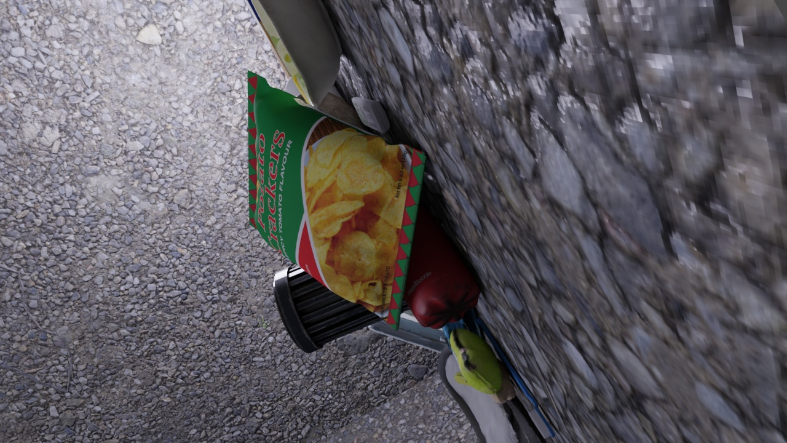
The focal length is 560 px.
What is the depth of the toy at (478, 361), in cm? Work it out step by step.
Endpoints: (454, 329), (503, 403)
True size ≈ 11.1 cm
Apparent size = √((503 - 454)² + (403 - 329)²) = 89 px
Depth = focal length × true size / apparent size = 560 × 11.1 / 89 = 69.8 cm
